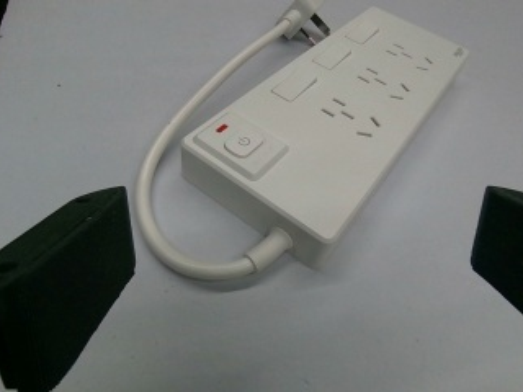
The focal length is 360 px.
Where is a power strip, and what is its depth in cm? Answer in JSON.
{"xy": [326, 131], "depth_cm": 18.7}
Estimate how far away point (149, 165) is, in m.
0.179
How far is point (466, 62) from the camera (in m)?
0.304
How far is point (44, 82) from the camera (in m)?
0.213
